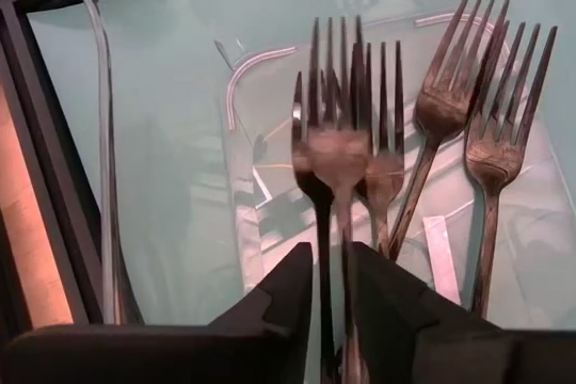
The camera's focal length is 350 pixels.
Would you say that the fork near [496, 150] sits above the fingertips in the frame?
yes

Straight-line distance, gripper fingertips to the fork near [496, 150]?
10.1cm

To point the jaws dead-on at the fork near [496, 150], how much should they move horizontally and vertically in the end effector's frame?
right by 8.1cm, up by 2.1cm

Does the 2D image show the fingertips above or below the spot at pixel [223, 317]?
above

